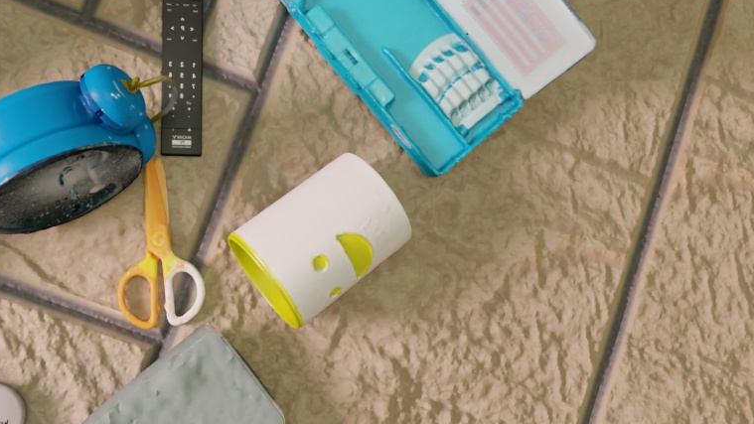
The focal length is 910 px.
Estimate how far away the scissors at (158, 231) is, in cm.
66.5
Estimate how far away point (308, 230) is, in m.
0.61
